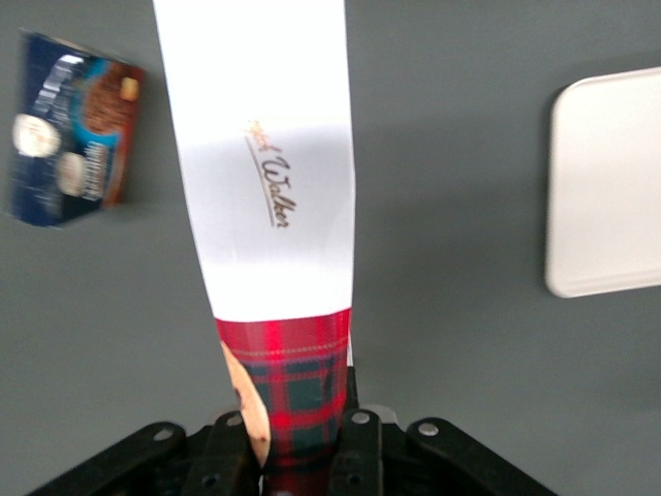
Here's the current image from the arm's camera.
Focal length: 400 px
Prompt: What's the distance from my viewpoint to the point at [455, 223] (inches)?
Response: approx. 19.6 inches

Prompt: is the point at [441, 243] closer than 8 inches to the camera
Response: no

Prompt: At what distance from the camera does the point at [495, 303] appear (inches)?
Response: approx. 21.1 inches

